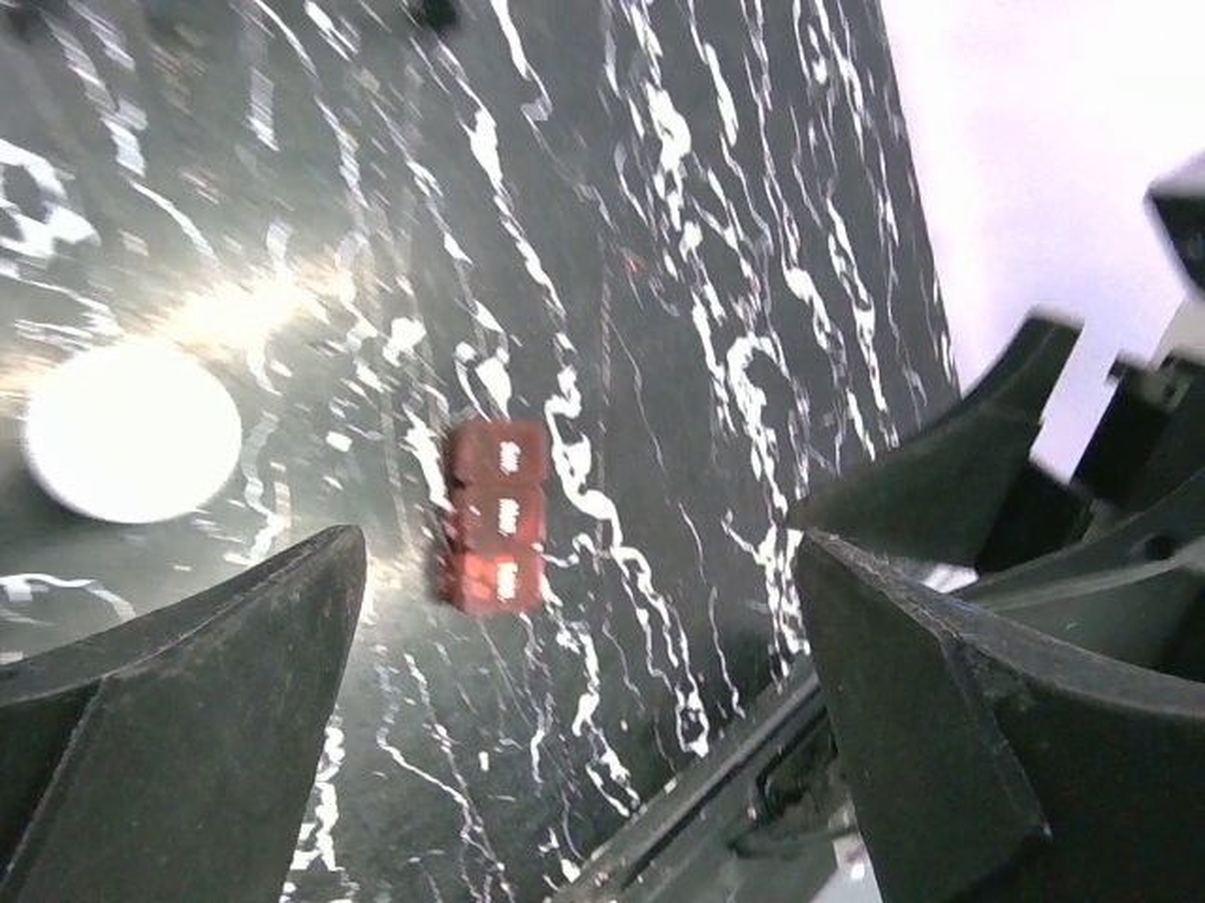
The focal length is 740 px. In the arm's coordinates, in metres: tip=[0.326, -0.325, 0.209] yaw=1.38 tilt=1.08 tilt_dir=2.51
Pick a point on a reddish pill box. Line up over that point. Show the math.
Reddish pill box: at (492, 450)
Where the gripper would land: (293, 517)
Error right in the picture ≈ 0.078 m
Error up in the picture ≈ 0.029 m
Picture right, in the arm's axes = (cos(yaw), sin(yaw)) = (cos(1.38), sin(1.38)) = (0.190, 0.982)
Picture up, in the arm's axes = (-sin(yaw), cos(yaw)) = (-0.982, 0.190)
Move = error right × picture right + error up × picture up = 0.078 × (0.190, 0.982) + 0.029 × (-0.982, 0.190) = (-0.014, 0.082) m
Target = tip + move = (0.326, -0.325) + (-0.014, 0.082) = (0.312, -0.243) m
Length of the move = √((-0.014)² + 0.082²) = 0.083 m
Lined up already (within 0.02 m)? 0.083 ≥ 0.02, so no
